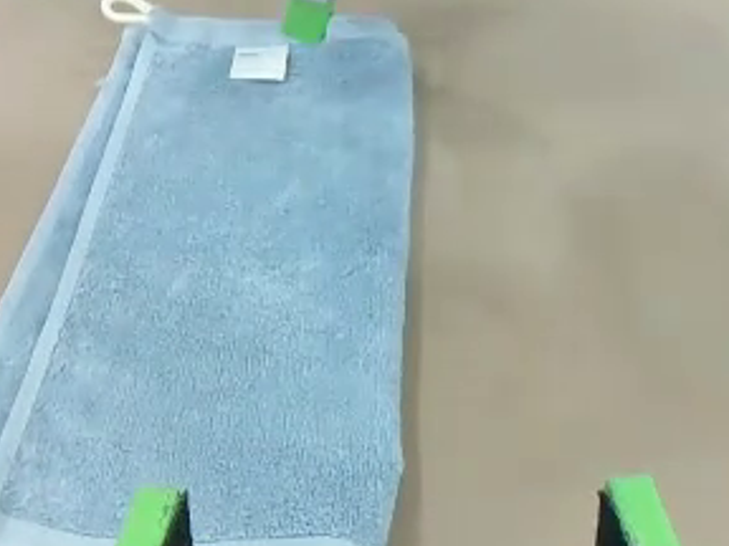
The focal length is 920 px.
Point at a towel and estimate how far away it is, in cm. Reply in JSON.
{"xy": [198, 329], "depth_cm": 39.2}
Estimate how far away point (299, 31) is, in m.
0.455
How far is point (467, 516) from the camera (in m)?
0.353
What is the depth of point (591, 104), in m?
0.555
